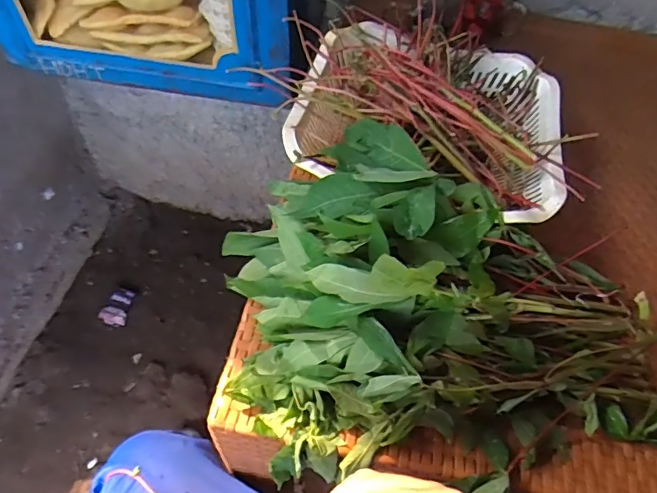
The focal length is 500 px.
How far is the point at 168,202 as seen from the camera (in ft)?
4.718

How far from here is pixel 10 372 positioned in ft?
3.587

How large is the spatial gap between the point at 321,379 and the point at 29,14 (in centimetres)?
66.9

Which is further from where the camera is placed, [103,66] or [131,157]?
[131,157]

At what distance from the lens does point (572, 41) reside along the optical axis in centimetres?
73.8

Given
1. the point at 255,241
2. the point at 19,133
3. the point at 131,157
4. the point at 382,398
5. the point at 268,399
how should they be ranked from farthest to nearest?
the point at 131,157
the point at 19,133
the point at 255,241
the point at 268,399
the point at 382,398

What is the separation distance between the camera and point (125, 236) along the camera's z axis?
1.370 metres

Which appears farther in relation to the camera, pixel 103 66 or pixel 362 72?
pixel 103 66

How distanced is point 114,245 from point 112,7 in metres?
0.780

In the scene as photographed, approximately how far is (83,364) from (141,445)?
0.718 meters

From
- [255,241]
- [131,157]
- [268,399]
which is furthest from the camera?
[131,157]

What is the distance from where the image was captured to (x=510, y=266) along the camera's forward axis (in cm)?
47.4

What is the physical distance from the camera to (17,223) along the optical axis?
111.6 centimetres

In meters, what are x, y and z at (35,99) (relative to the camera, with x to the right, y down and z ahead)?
(-0.629, -0.315, 1.096)

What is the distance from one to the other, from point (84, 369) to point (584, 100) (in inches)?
44.48

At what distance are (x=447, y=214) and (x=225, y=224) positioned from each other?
1.083 meters

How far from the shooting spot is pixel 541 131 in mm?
562

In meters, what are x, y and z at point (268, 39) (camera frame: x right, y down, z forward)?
(-0.078, -0.270, 0.663)

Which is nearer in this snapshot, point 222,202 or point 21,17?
point 21,17

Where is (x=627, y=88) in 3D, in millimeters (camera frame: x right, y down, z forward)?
(446, -234, 738)

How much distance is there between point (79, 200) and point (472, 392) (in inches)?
47.96

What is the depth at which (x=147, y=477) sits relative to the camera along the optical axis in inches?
19.56

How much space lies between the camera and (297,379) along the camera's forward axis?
407 mm
